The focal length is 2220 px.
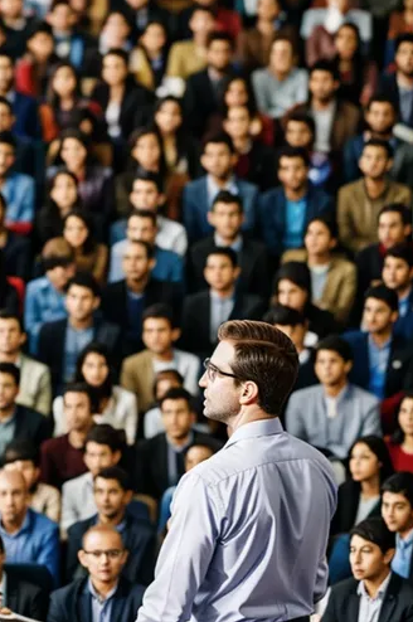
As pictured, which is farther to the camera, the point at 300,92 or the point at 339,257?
the point at 300,92

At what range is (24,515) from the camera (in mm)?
7573

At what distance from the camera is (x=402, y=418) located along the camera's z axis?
8.02 m

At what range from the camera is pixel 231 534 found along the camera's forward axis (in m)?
3.92

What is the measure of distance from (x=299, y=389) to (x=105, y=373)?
0.79m

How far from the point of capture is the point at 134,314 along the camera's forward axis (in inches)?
372

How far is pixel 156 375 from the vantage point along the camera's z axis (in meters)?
8.67

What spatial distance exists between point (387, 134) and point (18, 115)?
1887 mm

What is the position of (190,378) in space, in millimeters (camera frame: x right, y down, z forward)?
(-63, 268, 8858)

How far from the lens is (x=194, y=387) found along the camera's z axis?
883 centimetres

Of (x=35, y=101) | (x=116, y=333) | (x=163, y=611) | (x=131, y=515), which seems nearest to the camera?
(x=163, y=611)

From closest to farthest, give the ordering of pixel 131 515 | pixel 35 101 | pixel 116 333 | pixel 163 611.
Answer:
pixel 163 611 < pixel 131 515 < pixel 116 333 < pixel 35 101

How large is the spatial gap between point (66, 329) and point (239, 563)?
5.23m

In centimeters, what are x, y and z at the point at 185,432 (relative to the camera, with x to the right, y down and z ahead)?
(-8, 45, 815)

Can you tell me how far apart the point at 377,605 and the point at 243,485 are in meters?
2.88

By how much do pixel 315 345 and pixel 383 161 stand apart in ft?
5.88

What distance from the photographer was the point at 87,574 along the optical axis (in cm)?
694

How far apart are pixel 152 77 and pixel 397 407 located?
4155 mm

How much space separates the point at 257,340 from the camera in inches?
157

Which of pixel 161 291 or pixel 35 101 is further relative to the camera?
pixel 35 101

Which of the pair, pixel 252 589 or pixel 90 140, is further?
pixel 90 140

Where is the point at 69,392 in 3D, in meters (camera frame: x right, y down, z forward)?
(-0.51, 0.30, 8.23)

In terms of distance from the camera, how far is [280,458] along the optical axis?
402cm
